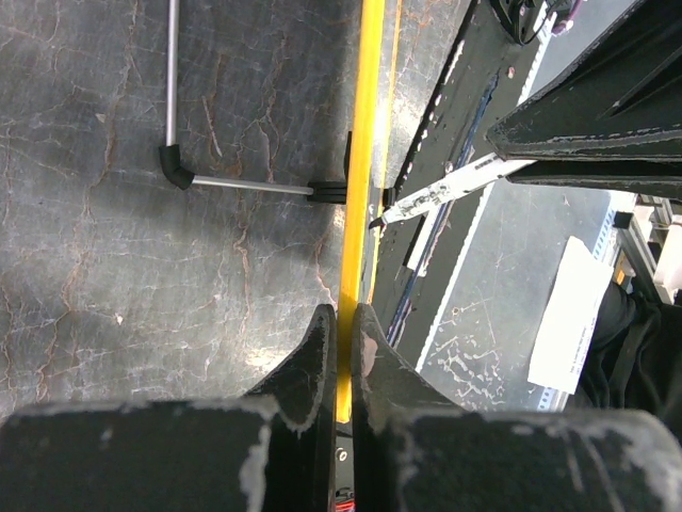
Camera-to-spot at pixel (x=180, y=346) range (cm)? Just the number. 28.2
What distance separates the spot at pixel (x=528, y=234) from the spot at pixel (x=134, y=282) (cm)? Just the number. 45.5
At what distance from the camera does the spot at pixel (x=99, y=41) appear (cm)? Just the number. 22.3
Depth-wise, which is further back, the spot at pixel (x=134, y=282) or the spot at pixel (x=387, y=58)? spot at pixel (x=387, y=58)
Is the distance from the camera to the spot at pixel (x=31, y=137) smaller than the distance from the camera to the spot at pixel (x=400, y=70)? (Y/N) Y
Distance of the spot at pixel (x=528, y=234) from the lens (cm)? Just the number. 55.5
